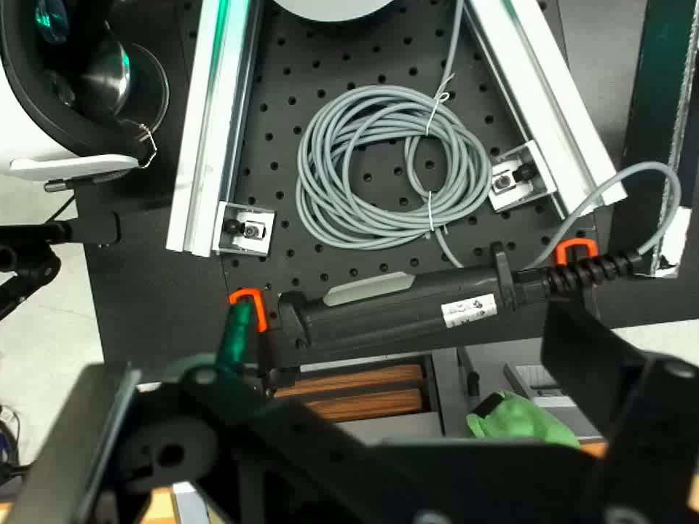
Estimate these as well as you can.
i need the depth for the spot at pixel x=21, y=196 Approx. 1337 mm
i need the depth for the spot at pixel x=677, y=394 Approx. 110 mm
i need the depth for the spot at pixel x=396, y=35 Approx. 509 mm
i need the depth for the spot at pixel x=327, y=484 Approx. 77 mm
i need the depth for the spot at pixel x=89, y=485 Approx. 79 mm
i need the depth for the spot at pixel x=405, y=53 Approx. 507 mm
